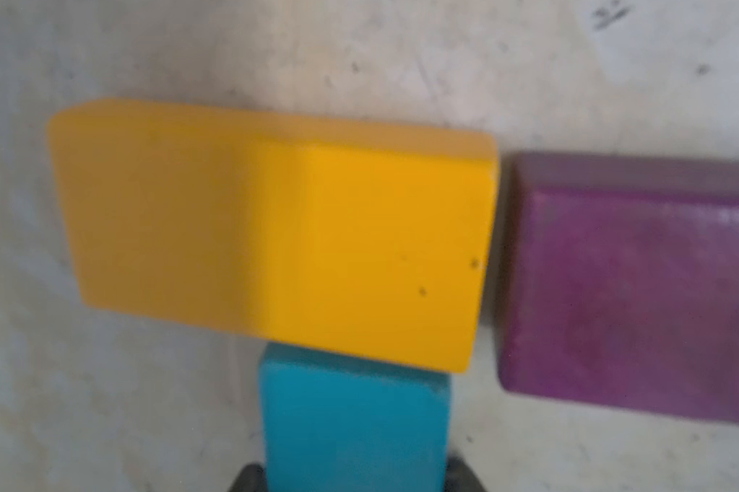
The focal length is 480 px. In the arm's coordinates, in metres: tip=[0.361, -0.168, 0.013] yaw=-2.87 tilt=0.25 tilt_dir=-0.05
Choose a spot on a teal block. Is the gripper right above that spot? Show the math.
Teal block: pixel (355, 418)
Going straight down, the gripper lands at: (338, 474)
Gap right in the image ≈ 0.006 m
Gap up in the image ≈ 0.028 m
Image right, in the arm's axes = (cos(yaw), sin(yaw)) = (cos(-2.87), sin(-2.87)) = (-0.963, -0.268)
Image up, in the arm's axes = (-sin(yaw), cos(yaw)) = (0.268, -0.963)
Move = gap right × image right + gap up × image up = 0.006 × (-0.963, -0.268) + 0.028 × (0.268, -0.963) = (0.002, -0.029) m
New position = tip + move = (0.361, -0.168) + (0.002, -0.029) = (0.363, -0.197) m
Length of the move = √(0.002² + (-0.029)²) = 0.029 m
Lined up (within 0.02 m)? 0.029 ≥ 0.02, so no
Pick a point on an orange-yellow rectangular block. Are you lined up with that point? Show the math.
Orange-yellow rectangular block: pixel (288, 229)
Going straight down, the gripper lands at: (338, 474)
Gap right in the image ≈ -0.003 m
Gap up in the image ≈ 0.057 m
Image right, in the arm's axes = (cos(yaw), sin(yaw)) = (cos(-2.87), sin(-2.87)) = (-0.963, -0.268)
Image up, in the arm's axes = (-sin(yaw), cos(yaw)) = (0.268, -0.963)
Move = gap right × image right + gap up × image up = -0.003 × (-0.963, -0.268) + 0.057 × (0.268, -0.963) = (0.018, -0.054) m
New position = tip + move = (0.361, -0.168) + (0.018, -0.054) = (0.379, -0.222) m
Length of the move = √(0.018² + (-0.054)²) = 0.057 m
Lined up (within 0.02 m)? 0.057 ≥ 0.02, so no
